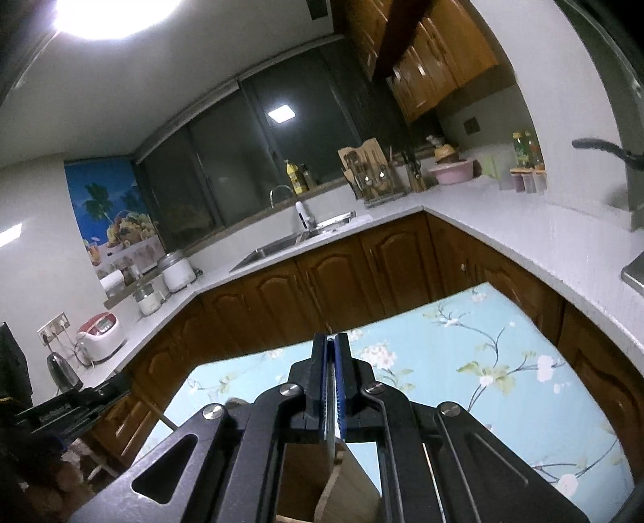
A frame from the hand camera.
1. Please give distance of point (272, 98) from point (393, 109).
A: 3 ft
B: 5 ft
A
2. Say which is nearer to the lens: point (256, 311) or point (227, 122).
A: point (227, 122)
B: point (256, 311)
B
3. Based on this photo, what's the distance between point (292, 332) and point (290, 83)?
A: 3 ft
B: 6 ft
B
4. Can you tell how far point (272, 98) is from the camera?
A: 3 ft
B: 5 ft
B
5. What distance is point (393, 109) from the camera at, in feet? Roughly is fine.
5 ft.
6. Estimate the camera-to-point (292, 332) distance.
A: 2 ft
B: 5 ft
B
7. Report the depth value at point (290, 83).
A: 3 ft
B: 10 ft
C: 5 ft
C
